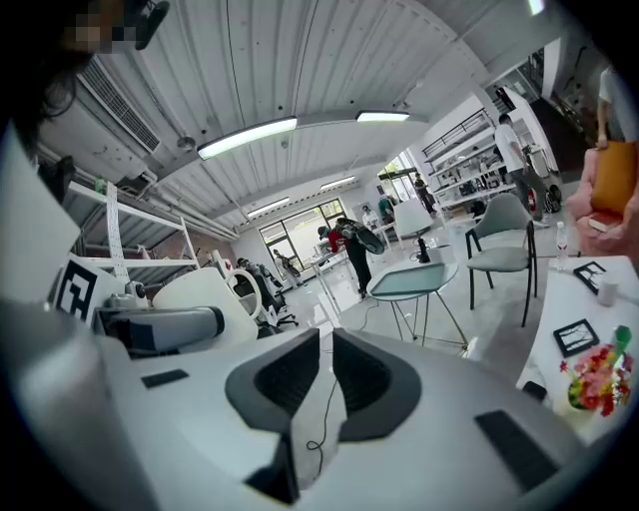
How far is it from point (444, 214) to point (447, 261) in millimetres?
3788

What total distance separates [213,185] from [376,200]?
4571 millimetres

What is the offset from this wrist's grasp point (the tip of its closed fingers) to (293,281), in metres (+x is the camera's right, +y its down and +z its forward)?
(-0.930, 0.795, 4.402)

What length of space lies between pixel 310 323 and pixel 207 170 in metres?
2.96

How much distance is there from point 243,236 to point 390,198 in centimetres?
493.1

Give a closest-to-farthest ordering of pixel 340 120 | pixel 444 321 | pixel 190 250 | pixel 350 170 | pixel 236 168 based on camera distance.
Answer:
pixel 444 321 < pixel 190 250 < pixel 340 120 < pixel 236 168 < pixel 350 170

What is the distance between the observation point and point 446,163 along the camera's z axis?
2.43m

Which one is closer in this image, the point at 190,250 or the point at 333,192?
the point at 190,250

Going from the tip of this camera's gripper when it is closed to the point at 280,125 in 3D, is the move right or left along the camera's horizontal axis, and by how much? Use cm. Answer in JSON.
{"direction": "left", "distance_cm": 50.6}

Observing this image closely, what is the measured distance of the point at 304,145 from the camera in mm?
2469

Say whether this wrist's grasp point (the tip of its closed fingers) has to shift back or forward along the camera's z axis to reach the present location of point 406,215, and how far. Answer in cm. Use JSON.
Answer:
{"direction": "forward", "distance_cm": 61.0}

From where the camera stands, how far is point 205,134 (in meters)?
1.27

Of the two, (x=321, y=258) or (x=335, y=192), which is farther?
(x=335, y=192)

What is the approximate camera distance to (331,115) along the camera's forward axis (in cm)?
184.8

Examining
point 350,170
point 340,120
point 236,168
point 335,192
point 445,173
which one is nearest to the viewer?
point 340,120

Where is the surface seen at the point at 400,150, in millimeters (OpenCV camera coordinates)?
(2311, -3125, 3690)

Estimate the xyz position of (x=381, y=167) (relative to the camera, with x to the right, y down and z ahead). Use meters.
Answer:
(1.895, -2.843, 4.326)

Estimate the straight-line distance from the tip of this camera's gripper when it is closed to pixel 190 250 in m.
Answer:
1.95

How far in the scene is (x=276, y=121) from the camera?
1.35 metres

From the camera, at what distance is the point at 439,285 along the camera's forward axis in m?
0.47

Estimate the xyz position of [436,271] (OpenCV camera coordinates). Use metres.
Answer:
(0.509, 0.080, 0.582)

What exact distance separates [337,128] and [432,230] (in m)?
3.81

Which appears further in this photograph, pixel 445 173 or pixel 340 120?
pixel 445 173

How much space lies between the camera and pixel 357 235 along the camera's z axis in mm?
2004

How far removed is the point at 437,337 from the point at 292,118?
101.87 inches

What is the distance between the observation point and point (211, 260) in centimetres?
214.5

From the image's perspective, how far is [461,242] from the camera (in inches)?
87.24
